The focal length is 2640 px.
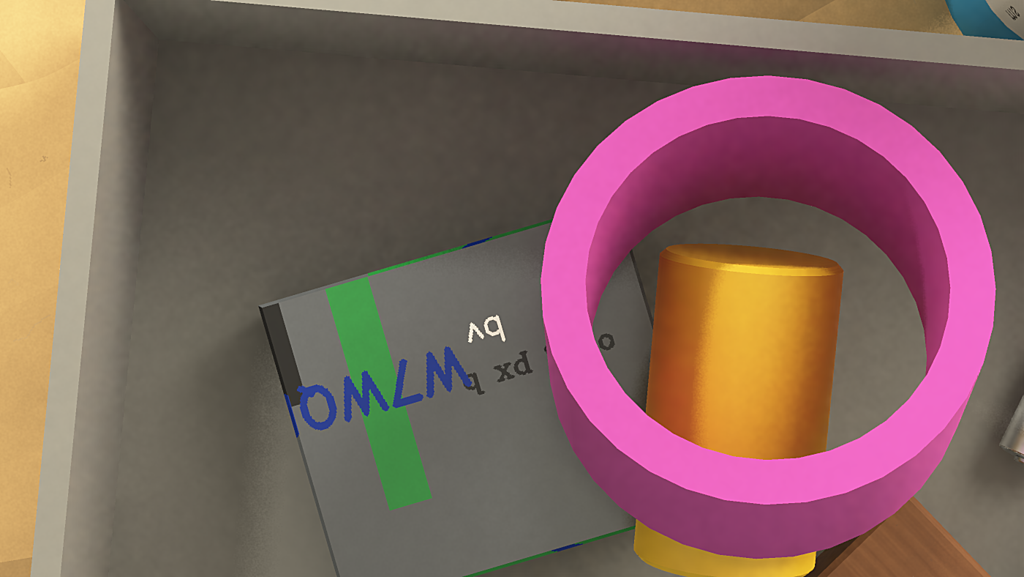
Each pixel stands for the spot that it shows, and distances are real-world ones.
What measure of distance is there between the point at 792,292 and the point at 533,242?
77mm

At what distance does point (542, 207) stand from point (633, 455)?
13.0 cm

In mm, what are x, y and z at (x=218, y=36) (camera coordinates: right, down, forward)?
(-72, -62, 645)

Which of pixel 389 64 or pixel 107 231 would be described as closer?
pixel 107 231

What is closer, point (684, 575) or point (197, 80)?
point (684, 575)

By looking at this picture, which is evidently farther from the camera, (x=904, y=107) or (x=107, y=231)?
(x=904, y=107)

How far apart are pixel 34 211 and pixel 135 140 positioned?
41 mm

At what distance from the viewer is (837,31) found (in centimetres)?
58.8

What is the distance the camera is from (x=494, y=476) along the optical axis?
628 mm

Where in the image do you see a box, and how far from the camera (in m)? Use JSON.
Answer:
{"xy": [448, 409], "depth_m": 0.629}

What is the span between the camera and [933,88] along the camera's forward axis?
0.63 meters

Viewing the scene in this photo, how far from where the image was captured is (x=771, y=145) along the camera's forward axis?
58.0cm

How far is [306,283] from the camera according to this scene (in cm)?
65.7

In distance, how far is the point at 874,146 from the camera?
22.09 inches

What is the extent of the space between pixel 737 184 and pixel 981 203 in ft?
0.28

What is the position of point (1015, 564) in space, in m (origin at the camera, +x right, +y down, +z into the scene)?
(0.125, 0.068, 0.653)

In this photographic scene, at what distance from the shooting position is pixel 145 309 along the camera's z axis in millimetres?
657

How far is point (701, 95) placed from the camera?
56.7 cm
